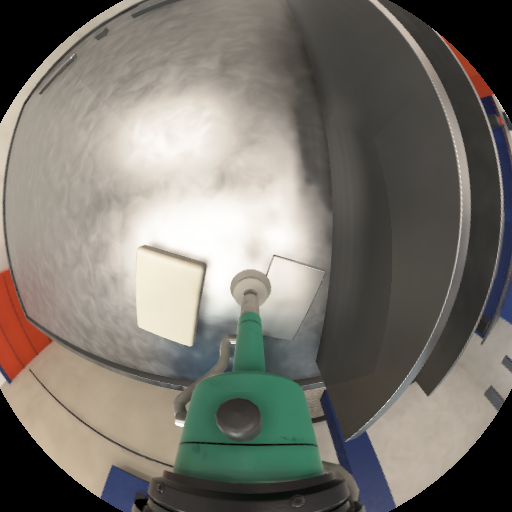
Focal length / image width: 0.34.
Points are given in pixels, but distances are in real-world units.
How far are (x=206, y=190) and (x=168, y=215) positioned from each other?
0.08 m

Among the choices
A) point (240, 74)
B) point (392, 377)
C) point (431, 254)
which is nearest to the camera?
point (431, 254)

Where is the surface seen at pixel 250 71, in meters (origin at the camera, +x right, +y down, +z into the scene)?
(-0.010, -0.347, 0.193)

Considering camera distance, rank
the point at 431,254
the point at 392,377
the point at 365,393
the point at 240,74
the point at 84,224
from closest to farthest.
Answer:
the point at 431,254, the point at 392,377, the point at 365,393, the point at 240,74, the point at 84,224

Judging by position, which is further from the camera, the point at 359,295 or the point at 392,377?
the point at 359,295

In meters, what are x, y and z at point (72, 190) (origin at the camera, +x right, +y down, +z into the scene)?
(-0.452, -0.161, 0.231)

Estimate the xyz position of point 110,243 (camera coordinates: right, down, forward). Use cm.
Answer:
(-30.0, -2.6, 27.0)

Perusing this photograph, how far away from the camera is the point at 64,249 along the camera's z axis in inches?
10.50

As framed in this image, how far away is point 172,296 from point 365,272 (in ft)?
0.96

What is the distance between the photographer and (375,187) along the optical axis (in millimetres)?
147

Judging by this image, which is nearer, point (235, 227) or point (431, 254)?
point (431, 254)

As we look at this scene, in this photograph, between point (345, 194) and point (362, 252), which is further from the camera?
point (345, 194)

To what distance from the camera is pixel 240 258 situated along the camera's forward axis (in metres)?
0.28

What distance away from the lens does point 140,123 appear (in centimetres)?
21.2

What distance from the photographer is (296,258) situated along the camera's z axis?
0.936 ft

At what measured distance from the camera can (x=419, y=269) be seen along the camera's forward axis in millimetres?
97

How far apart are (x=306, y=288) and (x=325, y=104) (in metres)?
0.33

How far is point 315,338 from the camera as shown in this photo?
0.33m

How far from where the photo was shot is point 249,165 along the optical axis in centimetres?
24.6

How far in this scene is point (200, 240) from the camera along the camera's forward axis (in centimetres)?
27.4

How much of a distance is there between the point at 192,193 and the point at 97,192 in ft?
0.77

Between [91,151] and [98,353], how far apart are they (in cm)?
62.3

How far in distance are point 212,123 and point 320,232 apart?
0.26m
